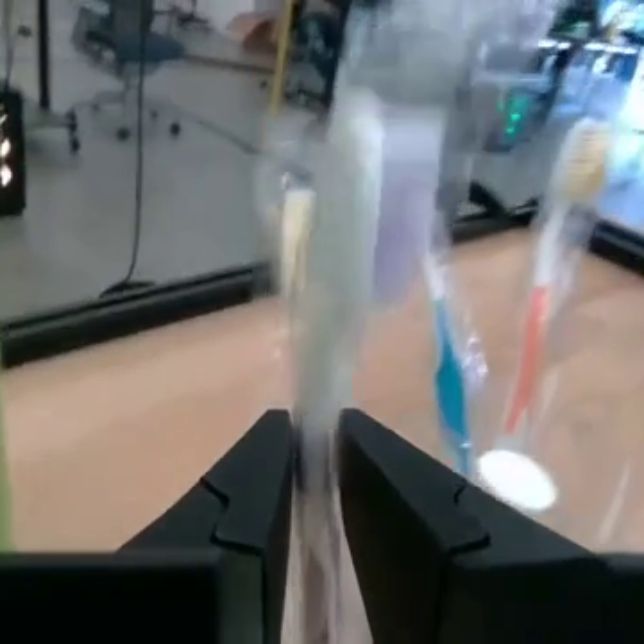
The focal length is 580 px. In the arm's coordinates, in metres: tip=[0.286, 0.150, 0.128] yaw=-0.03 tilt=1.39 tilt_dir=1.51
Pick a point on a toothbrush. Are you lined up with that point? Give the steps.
Toothbrush: at (576, 186)
Where the gripper would land if lowered vertically: below the image
Error right in the image ≈ 0.103 m
Error up in the image ≈ 0.126 m
Image right, in the arm's axes = (cos(yaw), sin(yaw)) = (cos(-0.03), sin(-0.03)) = (1.000, -0.030)
Image up, in the arm's axes = (-sin(yaw), cos(yaw)) = (0.030, 1.000)
Move = error right · image right + error up · image up = 0.103 · (1.000, -0.030) + 0.126 · (0.030, 1.000) = (0.107, 0.123) m
New position = tip + move = (0.286, 0.150) + (0.107, 0.123) = (0.393, 0.273) m
Distance to move = √(0.107² + 0.123²) = 0.163 m
Lined up (within 0.02 m)? 0.163 ≥ 0.02, so no
